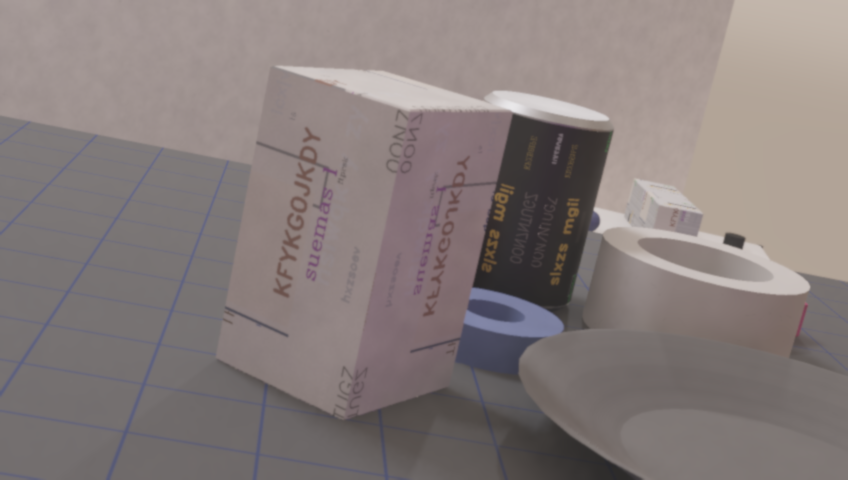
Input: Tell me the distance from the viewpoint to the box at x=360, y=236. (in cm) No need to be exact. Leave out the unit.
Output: 50
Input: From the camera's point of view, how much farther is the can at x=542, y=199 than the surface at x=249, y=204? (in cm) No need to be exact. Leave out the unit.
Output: 17
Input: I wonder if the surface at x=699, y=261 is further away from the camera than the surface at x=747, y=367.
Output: yes
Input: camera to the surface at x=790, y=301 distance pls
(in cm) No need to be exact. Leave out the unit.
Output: 68
